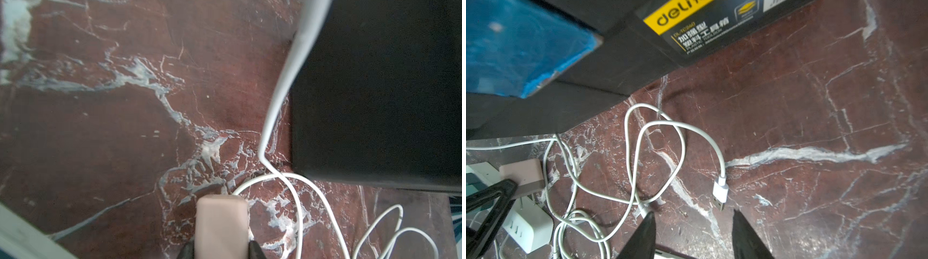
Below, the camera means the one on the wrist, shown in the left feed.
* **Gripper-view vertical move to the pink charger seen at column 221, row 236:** Up
